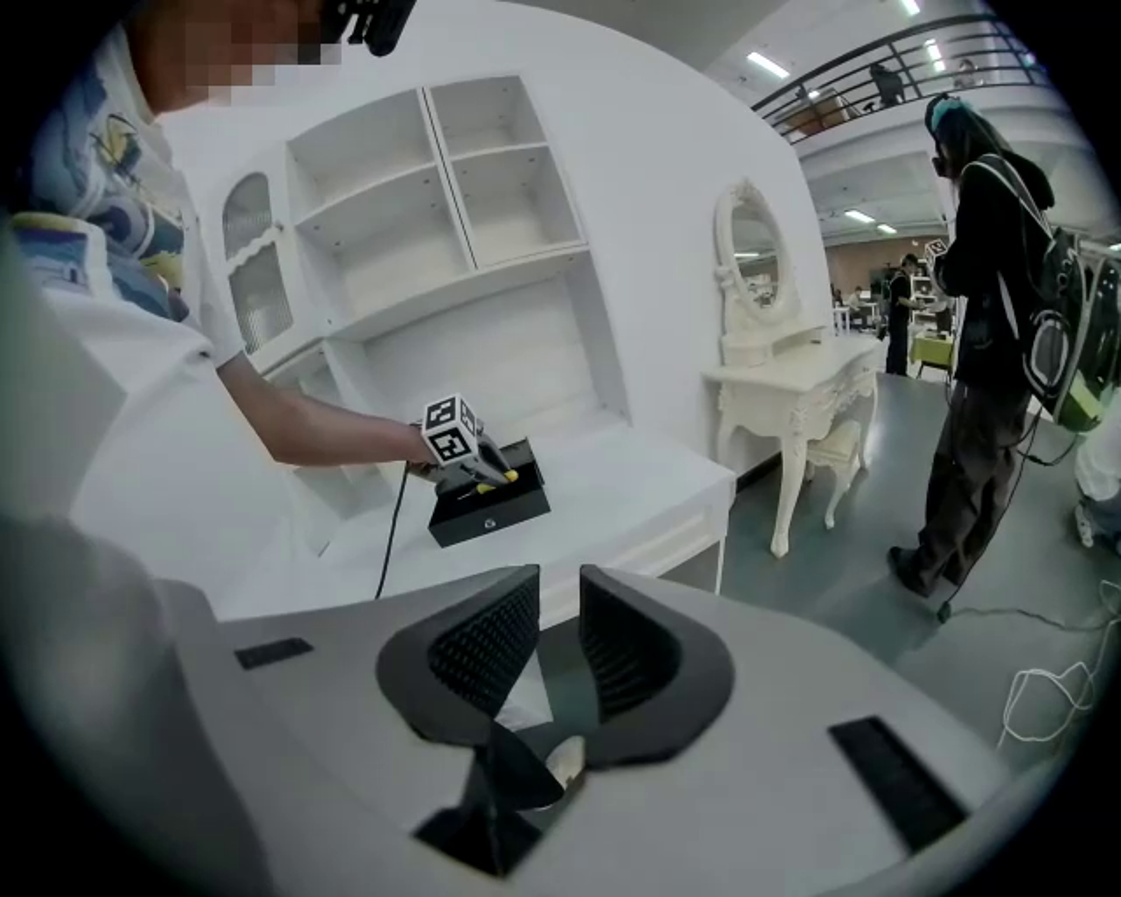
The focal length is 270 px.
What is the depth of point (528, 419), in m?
0.89
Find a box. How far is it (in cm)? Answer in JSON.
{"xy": [494, 507], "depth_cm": 46.6}
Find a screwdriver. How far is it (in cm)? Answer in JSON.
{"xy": [512, 475], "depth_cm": 50.3}
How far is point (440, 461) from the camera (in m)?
0.39
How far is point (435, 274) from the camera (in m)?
0.69
